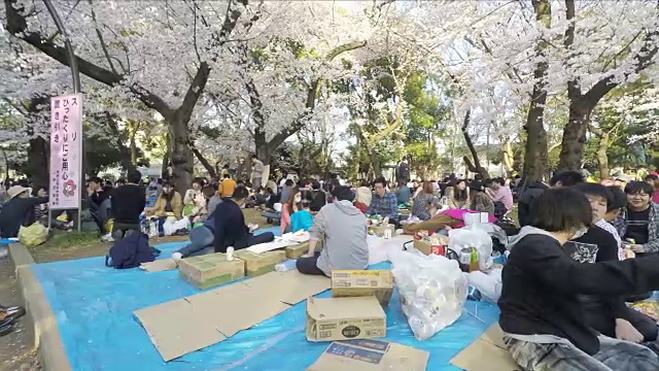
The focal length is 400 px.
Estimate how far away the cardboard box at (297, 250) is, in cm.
520.7
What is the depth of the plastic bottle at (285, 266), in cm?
477.0
